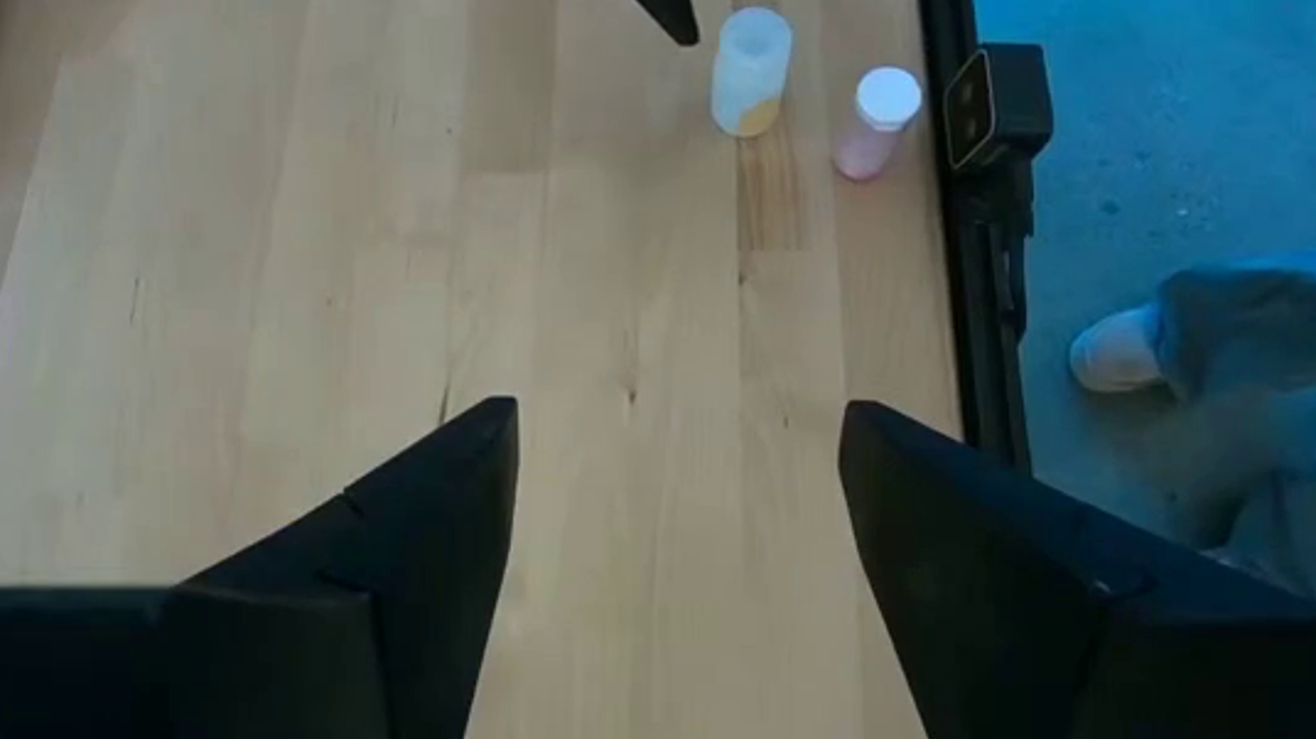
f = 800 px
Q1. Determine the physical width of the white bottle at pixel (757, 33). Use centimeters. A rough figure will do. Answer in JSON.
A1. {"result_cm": 3}

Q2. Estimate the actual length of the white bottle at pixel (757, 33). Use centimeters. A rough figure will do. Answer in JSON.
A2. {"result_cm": 6}

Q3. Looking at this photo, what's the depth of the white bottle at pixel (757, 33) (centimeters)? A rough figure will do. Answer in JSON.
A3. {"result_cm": 35}

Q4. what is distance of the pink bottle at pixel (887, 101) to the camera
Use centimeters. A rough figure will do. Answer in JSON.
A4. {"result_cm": 33}

